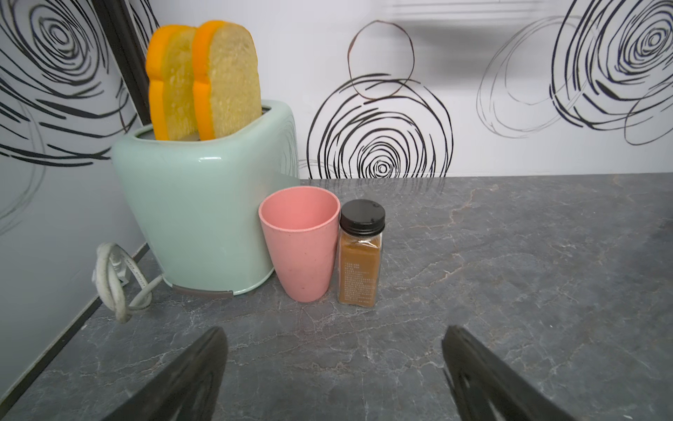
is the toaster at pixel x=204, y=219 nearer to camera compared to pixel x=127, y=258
yes
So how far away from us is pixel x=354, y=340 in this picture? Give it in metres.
around 0.234 m
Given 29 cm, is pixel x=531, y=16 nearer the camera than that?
no
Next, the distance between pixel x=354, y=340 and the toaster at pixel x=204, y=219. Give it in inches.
around 7.0 in
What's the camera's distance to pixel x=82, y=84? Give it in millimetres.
around 339 mm
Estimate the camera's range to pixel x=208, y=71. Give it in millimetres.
around 188 mm
